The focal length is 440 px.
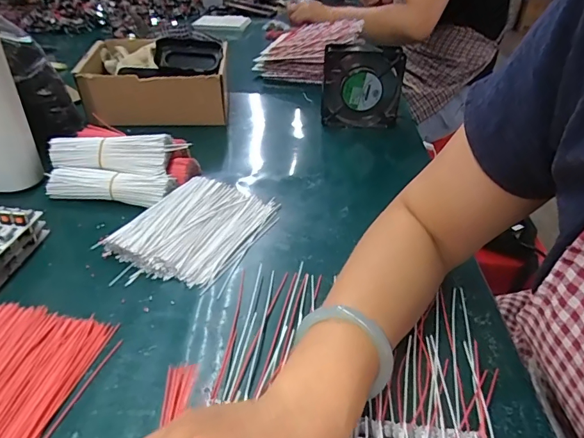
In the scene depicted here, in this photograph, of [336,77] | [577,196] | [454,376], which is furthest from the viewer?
[336,77]

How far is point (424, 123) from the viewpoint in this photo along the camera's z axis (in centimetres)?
122.8

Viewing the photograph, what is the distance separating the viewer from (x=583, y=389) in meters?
0.238

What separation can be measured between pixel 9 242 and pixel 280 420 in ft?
1.049

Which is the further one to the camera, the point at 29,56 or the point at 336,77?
the point at 336,77

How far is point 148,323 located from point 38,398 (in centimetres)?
9.4

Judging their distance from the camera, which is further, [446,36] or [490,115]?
[446,36]

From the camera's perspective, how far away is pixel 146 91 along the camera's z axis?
67.3 centimetres

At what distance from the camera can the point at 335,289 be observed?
337 mm

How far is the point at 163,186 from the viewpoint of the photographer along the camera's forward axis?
0.502 m

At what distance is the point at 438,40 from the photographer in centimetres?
117.5

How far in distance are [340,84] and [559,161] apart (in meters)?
0.471

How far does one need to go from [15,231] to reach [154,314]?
0.164 metres

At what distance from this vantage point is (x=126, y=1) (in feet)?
4.249

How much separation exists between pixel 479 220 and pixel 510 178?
5.1 cm

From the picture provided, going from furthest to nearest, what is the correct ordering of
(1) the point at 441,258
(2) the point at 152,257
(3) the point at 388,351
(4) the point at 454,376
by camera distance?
(2) the point at 152,257
(1) the point at 441,258
(4) the point at 454,376
(3) the point at 388,351

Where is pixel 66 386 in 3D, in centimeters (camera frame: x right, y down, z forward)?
(-16.4, 12.2, 31.7)

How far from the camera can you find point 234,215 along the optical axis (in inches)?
19.52

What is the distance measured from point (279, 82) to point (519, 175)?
0.667 metres

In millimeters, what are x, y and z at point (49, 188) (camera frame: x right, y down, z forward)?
(-280, -35, 504)

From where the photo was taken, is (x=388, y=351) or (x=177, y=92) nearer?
(x=388, y=351)

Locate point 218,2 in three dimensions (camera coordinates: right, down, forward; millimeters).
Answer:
(-304, -890, 1791)

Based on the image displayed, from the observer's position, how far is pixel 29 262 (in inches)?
16.70
